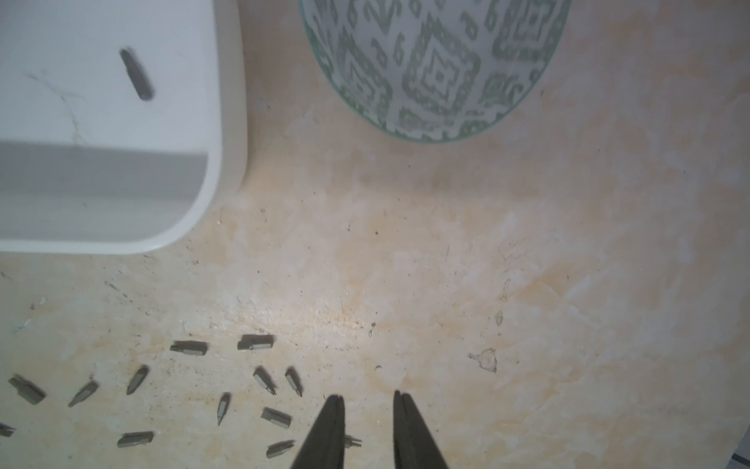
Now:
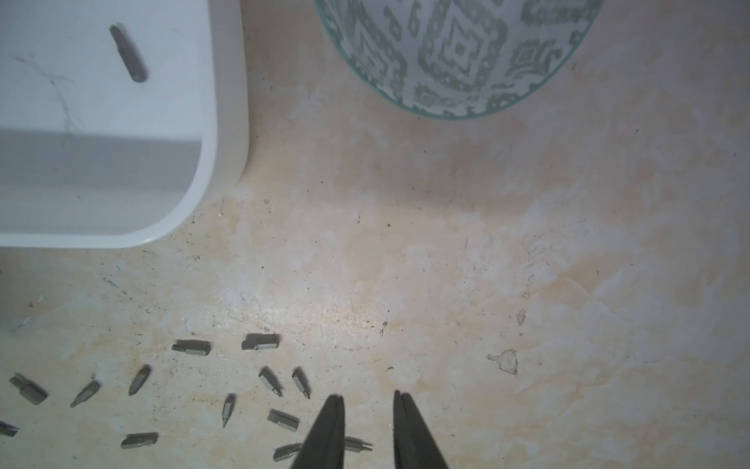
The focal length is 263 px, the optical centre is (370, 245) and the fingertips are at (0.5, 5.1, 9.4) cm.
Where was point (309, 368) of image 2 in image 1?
[302, 368]
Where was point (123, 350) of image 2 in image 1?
[122, 351]
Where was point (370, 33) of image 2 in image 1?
[358, 62]
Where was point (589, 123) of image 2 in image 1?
[555, 143]
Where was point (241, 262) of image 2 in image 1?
[238, 266]
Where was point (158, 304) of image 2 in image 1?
[157, 306]
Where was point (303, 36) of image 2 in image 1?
[298, 60]
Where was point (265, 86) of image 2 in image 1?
[262, 105]
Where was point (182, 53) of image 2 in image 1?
[187, 74]
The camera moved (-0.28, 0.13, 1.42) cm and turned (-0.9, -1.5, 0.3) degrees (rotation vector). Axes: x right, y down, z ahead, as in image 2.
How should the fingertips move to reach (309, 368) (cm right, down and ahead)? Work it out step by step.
Same point in image 1: (302, 368)
Lens distortion: small
With the camera's turn undone = (302, 368) rotated by (0.9, 1.5, -0.3) degrees = (310, 363)
Parallax in y = 363 - 368 = -5 px, too small to triangulate
Depth by eye ≈ 20.2 cm
Right of the camera ≈ -4.7 cm
Down from the camera ≈ 8.8 cm
From the fingertips = (right, down, depth) - fingertips = (-4.7, 8.8, 20.2) - (0.5, 5.1, 9.4) = (-5.2, 3.7, 10.8) cm
Between the fingers? no
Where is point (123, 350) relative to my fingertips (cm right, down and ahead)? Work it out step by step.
Same point in image 1: (122, 351)
Lens distortion: small
With the camera's turn undone = (122, 351) rotated by (0.9, 1.5, -0.3) degrees = (137, 345)
Parallax in x = 137 - 123 = 14 px
Pixels from centre = 137 - 370 = -233 px
Depth = (focal length × move right - pixels from centre × move ahead) / parallax = (263 × (-0.28) - (-233) × 1.42) / 14 = (-73.64 - (-330.86)) / 14 = 257.22 / 14 = 18.4 cm
Right of the camera ≈ -17.4 cm
Down from the camera ≈ 6.8 cm
From the fingertips = (right, down, depth) - fingertips = (-17.4, 6.8, 18.4) - (0.5, 5.1, 9.4) = (-17.9, 1.7, 9.0) cm
Between the fingers? no
